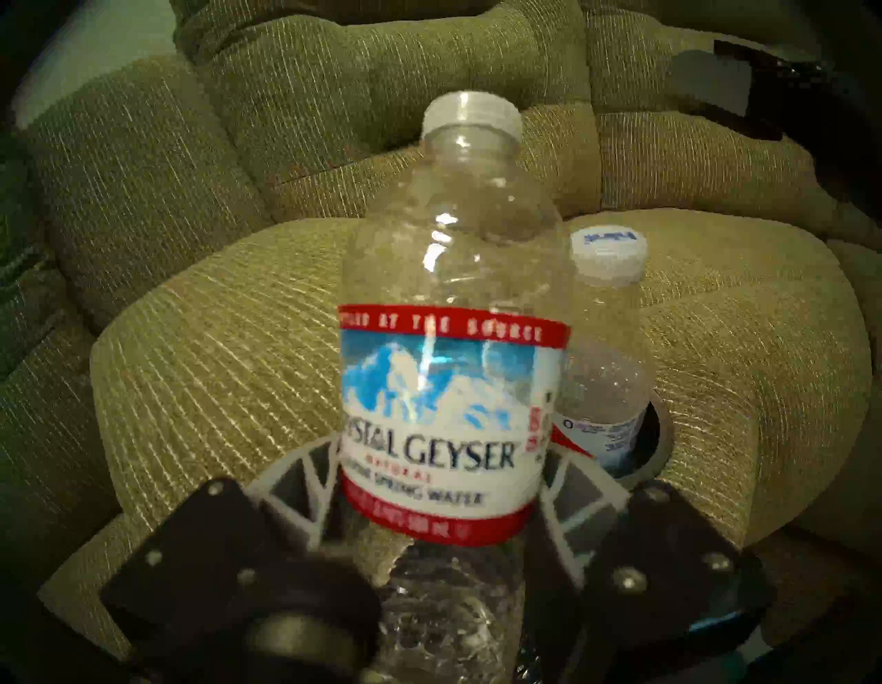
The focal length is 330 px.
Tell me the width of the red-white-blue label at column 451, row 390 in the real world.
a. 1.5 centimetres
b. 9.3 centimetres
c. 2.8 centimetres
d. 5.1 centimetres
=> d
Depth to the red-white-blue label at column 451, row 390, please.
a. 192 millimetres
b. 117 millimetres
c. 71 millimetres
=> c
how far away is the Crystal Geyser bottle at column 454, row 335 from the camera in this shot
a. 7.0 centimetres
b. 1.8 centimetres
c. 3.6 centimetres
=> a
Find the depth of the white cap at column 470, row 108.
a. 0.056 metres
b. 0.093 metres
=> b
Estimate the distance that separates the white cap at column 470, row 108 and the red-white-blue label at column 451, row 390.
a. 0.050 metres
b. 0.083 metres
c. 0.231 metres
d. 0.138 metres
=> b
